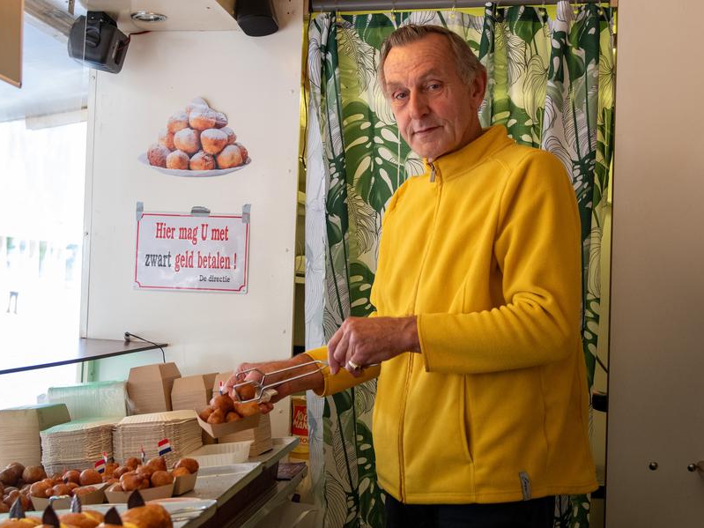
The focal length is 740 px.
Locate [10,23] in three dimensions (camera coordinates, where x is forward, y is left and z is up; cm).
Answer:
(174, 81, 57)

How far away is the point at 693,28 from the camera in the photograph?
8.97ft

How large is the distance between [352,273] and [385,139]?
1.79ft

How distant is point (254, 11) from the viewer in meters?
2.84

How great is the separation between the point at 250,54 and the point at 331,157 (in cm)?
59

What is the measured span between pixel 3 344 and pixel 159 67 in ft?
4.37

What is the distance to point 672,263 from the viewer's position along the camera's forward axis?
2707 mm

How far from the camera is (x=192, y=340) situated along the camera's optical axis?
10.1 ft

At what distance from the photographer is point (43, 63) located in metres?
2.96

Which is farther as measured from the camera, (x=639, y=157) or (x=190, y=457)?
(x=639, y=157)

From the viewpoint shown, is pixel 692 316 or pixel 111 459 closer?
pixel 111 459

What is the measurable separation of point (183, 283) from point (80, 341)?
485 mm

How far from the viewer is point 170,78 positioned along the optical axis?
313cm

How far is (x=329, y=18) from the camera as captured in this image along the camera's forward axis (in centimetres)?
291

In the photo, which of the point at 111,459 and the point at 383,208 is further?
the point at 383,208

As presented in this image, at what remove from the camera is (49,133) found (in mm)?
2849

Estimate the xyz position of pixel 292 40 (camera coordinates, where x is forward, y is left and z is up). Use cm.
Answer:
(302, 24, 91)

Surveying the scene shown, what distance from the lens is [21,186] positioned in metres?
2.68

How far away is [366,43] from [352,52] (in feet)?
0.20

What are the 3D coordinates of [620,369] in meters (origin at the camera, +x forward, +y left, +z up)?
(2.72, -0.98, -0.38)

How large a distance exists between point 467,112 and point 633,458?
64.3 inches
